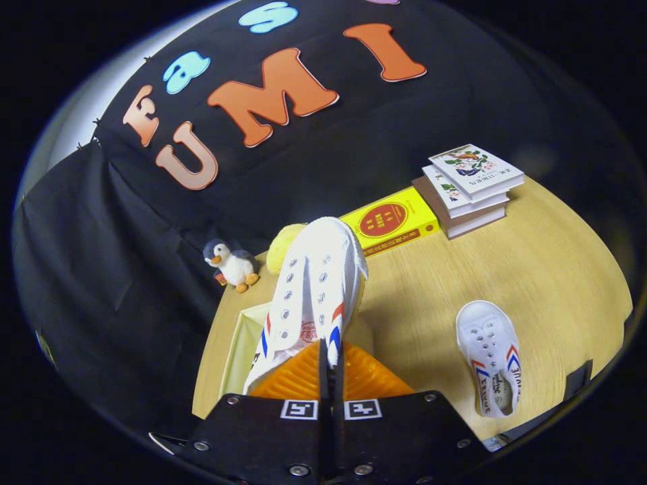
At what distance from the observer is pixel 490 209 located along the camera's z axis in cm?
37.9

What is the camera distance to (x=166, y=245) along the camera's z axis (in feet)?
3.142

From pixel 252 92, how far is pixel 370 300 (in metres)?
0.785

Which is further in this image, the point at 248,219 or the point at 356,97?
the point at 248,219

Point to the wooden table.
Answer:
[539,269]

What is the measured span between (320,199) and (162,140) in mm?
777

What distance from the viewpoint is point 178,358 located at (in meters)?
0.752

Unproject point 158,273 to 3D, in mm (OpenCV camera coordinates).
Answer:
(-864, 171, 906)

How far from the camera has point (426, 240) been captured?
0.468m

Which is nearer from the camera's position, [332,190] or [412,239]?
[412,239]

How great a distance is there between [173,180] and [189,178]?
102 mm

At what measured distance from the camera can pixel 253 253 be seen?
1.102 m

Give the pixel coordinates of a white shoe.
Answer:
(313, 283)

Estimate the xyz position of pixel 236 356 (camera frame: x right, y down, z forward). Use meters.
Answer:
(-0.148, 0.217, 0.305)

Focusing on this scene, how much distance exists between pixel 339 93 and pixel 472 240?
0.599 metres

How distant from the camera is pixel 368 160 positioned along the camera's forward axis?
691 millimetres

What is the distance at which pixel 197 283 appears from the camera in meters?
1.058

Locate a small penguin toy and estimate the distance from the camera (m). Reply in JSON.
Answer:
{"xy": [231, 264], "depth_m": 0.717}

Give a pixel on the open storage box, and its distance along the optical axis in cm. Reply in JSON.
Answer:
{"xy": [242, 337], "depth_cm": 34.2}

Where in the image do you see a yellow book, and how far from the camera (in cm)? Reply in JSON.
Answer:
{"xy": [392, 221], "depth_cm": 52.6}

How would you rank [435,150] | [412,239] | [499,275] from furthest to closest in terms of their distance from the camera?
[435,150] > [412,239] > [499,275]

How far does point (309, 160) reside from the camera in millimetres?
719
